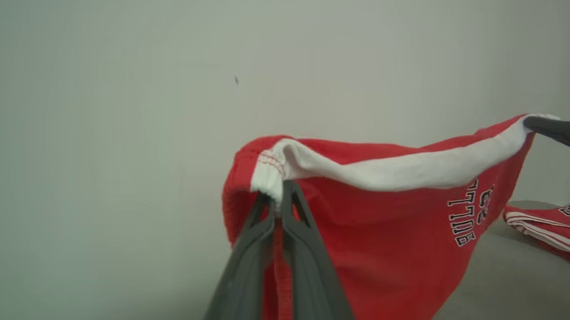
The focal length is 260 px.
### How far back from the lens is the surface at [105, 64]?
A) 14.8 cm
B) 23.1 cm
B)

### Along the viewing direction, how far away is the plain pale wall @ [92, 113]?
A) 23.6 cm
B) 11.6 cm
A)

### For this image, determine the depth of the surface at [72, 275].
A) 26.3 cm
B) 55.5 cm
A)

### What's the range from the camera to the surface at [483, 9]?
A) 49.1 cm
B) 26.4 cm
C) 14.2 cm
A)

### Using depth, how far is the surface at [105, 64] from the surface at [233, 91]?
A) 30.4 cm
B) 19.7 cm
C) 12.7 cm
D) 47.1 cm
C)

### Find the distance between the plain pale wall @ [92, 113] and the surface at [199, 59].
A) 104.0 cm
B) 50.2 cm
C) 11.7 cm
D) 24.3 cm
C)

### how far is the surface at [72, 275] from the surface at [483, 9] in real life
A) 77.0 cm
B) 45.3 cm
A)

